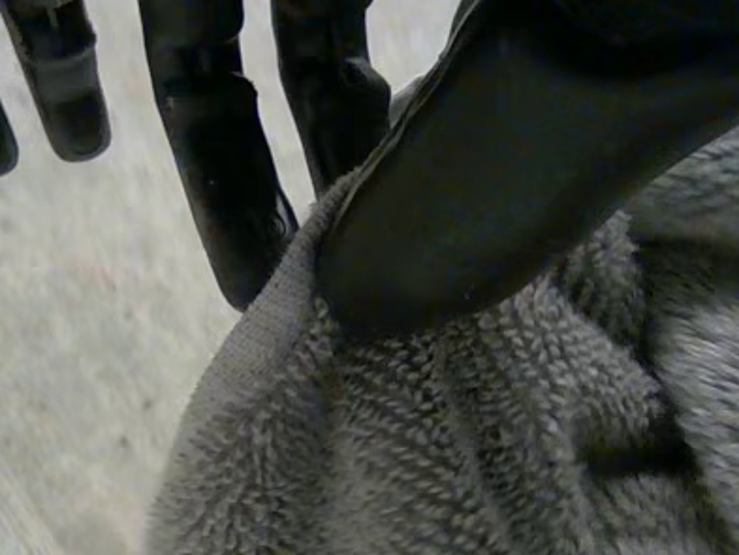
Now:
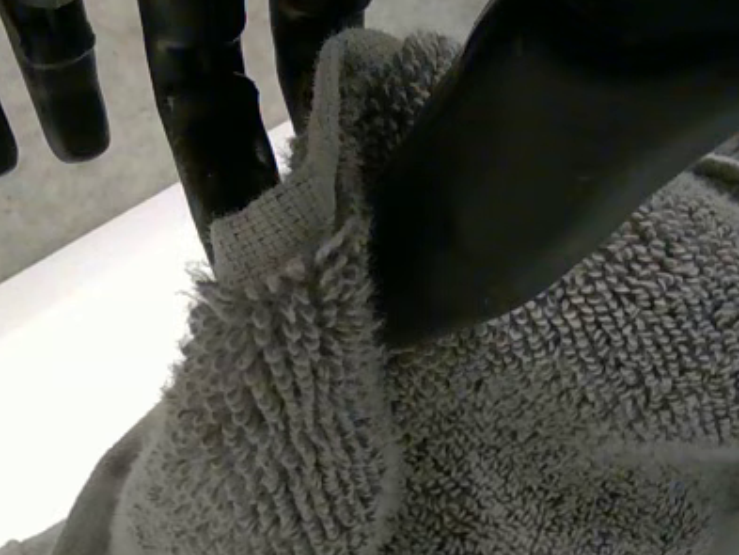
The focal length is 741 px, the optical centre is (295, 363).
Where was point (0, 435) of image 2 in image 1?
out of view
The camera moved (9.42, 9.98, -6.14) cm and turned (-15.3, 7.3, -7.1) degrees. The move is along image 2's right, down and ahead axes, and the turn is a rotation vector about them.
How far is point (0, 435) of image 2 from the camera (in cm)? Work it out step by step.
Same point in image 1: out of view, so can't triangulate
Depth ≈ 46.7 cm
